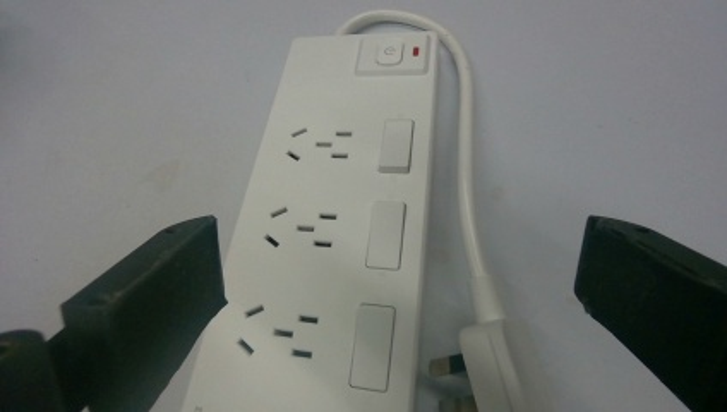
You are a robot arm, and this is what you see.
nearer of the spot at column 710, row 208 and the spot at column 578, row 114:
spot at column 710, row 208
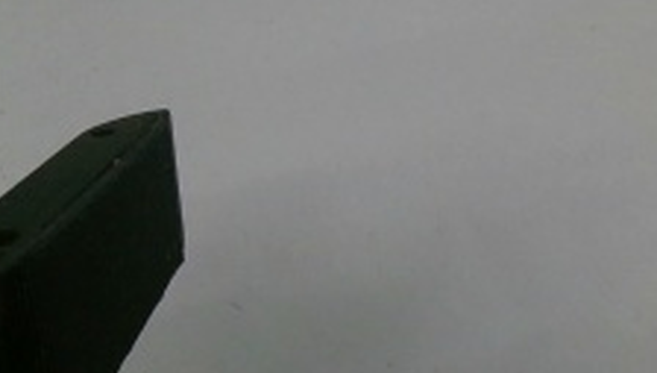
nearer of the spot at column 95, row 1 and the spot at column 391, row 277:
spot at column 391, row 277
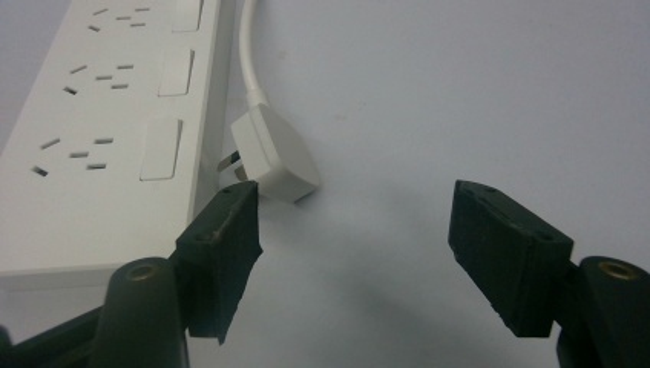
nearer of the spot at column 359, row 213 and the spot at column 440, row 63:
spot at column 359, row 213
